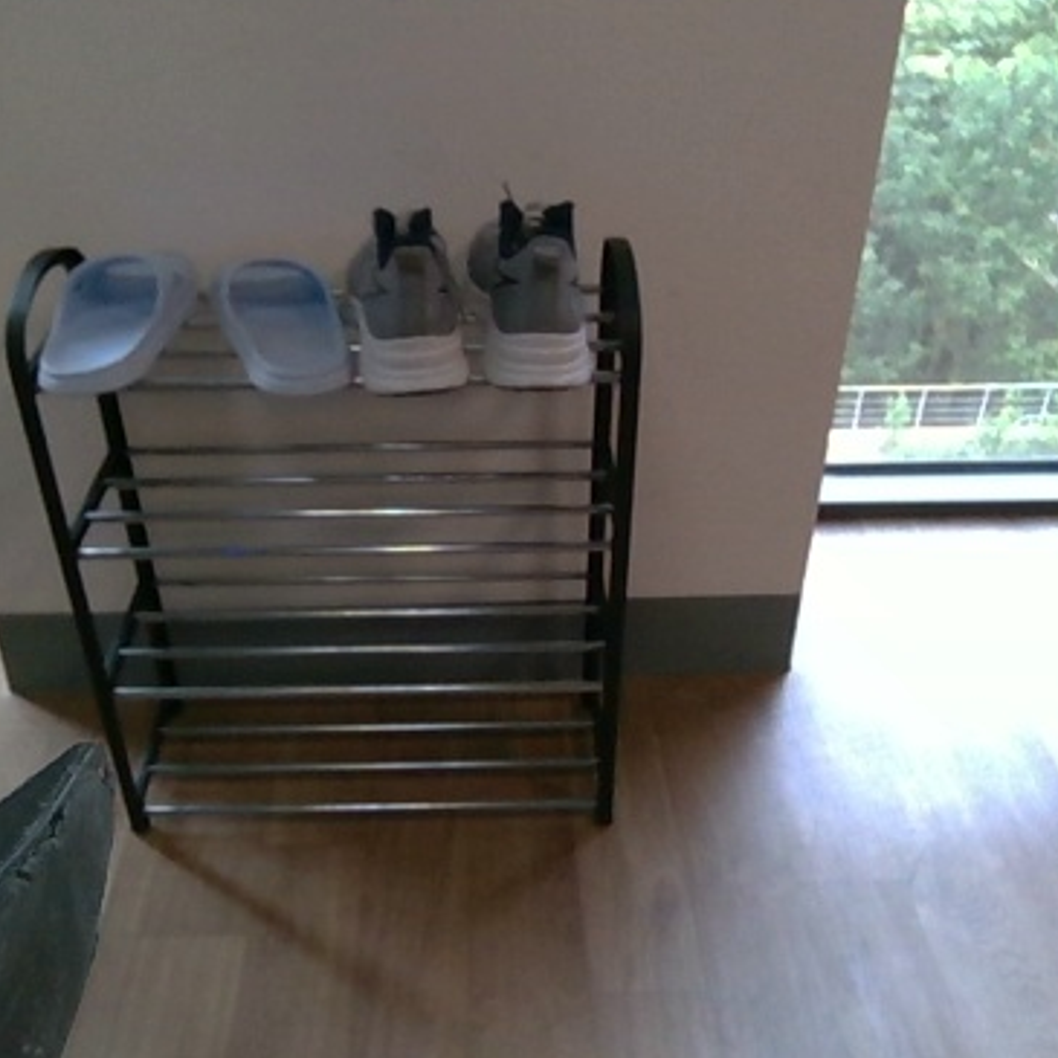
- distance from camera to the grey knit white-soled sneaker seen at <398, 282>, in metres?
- The z-distance from the camera to the grey knit white-soled sneaker seen at <398, 282> is 0.948 metres.
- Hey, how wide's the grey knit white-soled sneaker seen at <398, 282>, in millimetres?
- Edge to edge, the grey knit white-soled sneaker seen at <398, 282> spans 86 millimetres.
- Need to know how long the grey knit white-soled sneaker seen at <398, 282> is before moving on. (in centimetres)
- The longest visible dimension of the grey knit white-soled sneaker seen at <398, 282> is 14.9 centimetres.
